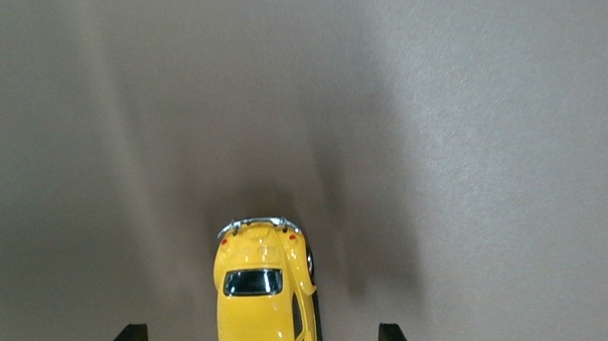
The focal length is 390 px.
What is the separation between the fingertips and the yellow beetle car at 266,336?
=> 0.3 centimeters
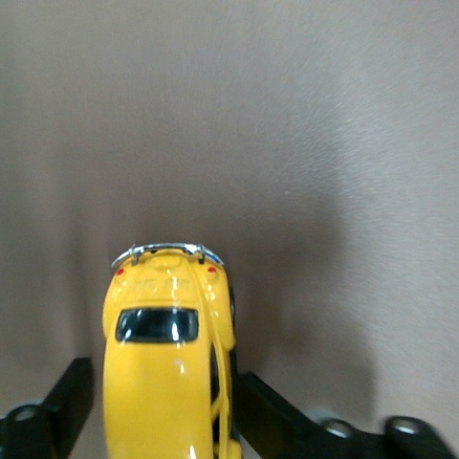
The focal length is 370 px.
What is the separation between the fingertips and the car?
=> 5.8 centimeters
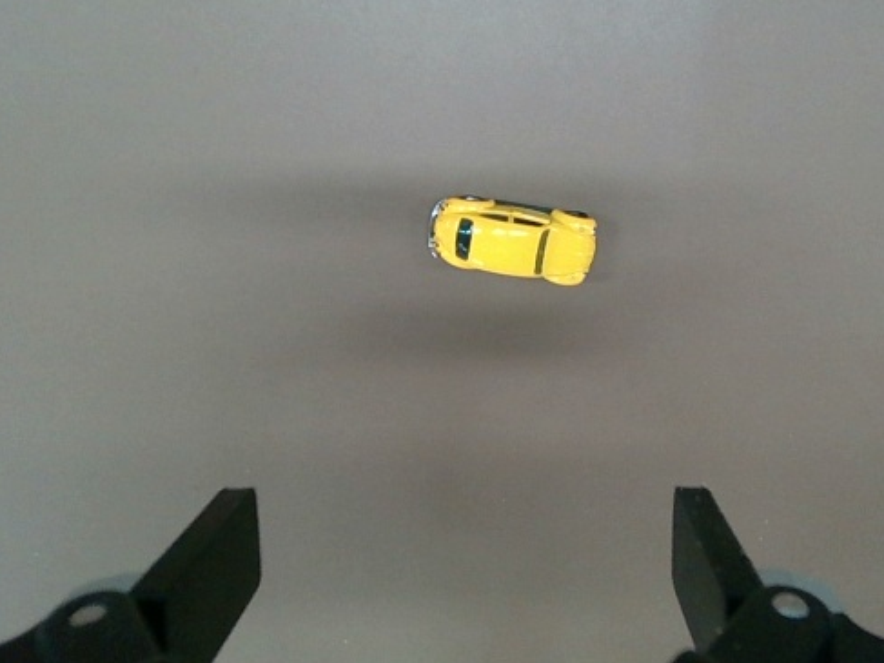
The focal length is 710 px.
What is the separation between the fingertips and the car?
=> 28.4 centimeters
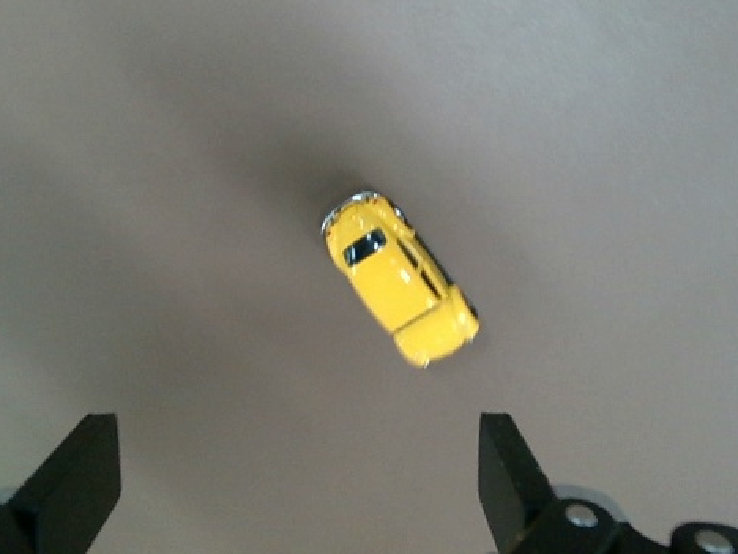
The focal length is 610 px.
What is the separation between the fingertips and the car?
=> 17.2 centimeters
